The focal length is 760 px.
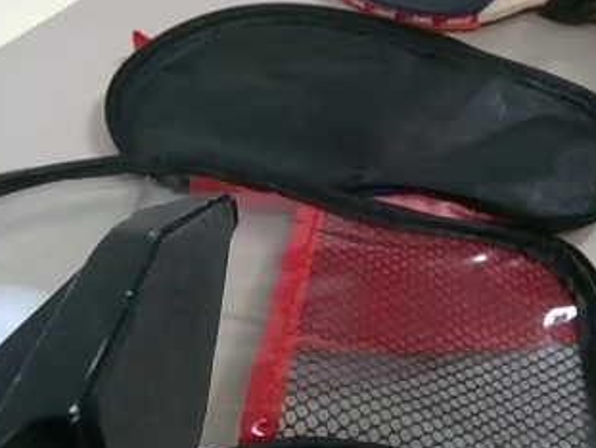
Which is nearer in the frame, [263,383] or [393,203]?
[263,383]

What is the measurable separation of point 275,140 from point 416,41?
0.386 feet

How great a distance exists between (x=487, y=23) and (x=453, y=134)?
4.86 inches

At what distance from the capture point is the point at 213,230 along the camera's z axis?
97 mm

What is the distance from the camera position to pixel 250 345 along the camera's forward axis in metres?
0.28

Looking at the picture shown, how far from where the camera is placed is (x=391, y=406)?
23.4 centimetres

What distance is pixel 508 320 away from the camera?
264 millimetres

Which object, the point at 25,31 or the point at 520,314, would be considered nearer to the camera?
the point at 520,314

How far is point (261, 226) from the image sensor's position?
1.051 feet

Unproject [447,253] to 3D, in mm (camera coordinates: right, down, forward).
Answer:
(57, 11, 288)

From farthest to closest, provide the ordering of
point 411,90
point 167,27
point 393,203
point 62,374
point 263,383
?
point 167,27
point 411,90
point 393,203
point 263,383
point 62,374

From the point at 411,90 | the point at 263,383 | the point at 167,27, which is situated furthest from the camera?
the point at 167,27

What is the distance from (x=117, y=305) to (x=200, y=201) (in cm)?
3.1

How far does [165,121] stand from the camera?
1.211 feet

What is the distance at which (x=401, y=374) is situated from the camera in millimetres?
246

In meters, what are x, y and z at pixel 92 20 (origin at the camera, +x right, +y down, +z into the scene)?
(-0.128, -0.129, 0.486)

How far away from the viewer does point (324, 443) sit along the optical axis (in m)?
0.21

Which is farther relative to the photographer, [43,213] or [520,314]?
[43,213]

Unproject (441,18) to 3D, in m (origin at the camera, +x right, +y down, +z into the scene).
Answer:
(0.083, -0.120, 0.428)

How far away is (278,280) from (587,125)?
6.67 inches

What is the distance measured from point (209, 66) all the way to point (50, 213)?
11.8 cm

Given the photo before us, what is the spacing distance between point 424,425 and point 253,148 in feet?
0.52

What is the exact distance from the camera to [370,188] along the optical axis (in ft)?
1.04
